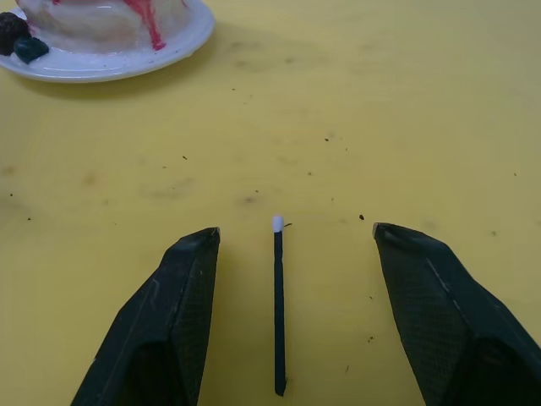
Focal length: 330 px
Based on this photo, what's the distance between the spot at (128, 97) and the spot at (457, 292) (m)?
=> 0.161m
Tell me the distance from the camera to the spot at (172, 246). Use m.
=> 0.089m
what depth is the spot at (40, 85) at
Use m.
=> 0.165m
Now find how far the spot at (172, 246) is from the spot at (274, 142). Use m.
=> 0.072m
